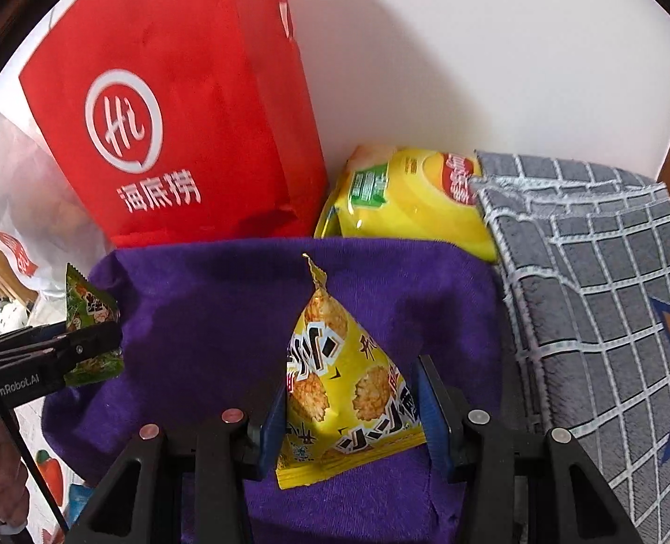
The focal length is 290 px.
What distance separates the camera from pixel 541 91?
0.183 meters

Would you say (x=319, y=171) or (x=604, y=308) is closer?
(x=604, y=308)

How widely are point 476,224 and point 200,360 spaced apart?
0.225 metres

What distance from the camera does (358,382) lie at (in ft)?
0.294

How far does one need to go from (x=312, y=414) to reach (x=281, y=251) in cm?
13.5

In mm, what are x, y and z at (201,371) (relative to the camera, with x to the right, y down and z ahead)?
(-97, 69, 183)

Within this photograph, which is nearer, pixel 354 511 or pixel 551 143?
pixel 354 511

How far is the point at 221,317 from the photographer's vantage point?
0.684 feet

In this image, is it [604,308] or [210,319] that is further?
[210,319]

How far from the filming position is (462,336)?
5.65 inches

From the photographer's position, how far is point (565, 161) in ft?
0.585

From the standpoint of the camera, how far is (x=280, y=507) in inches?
4.68

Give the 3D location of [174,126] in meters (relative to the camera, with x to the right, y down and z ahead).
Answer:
(-0.099, -0.090, 0.141)

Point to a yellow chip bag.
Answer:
[406,199]

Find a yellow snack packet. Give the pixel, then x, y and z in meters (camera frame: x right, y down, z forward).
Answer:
(345,391), at (0.003, 0.038, 0.088)

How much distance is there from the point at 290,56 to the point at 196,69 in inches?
3.12

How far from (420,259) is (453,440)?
0.133m

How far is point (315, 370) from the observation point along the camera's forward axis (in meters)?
0.091

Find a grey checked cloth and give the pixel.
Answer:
(608, 288)

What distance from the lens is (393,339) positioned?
174mm
